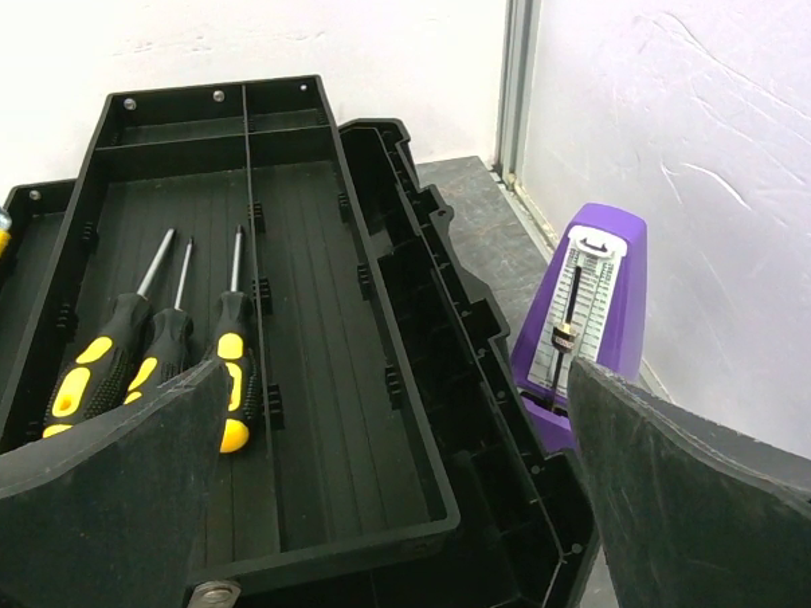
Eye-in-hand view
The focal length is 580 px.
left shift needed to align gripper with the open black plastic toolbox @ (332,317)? Yes
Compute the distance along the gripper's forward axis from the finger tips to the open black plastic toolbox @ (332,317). In the gripper's forward direction, the gap from the tips to the open black plastic toolbox @ (332,317) measures 95 millimeters.
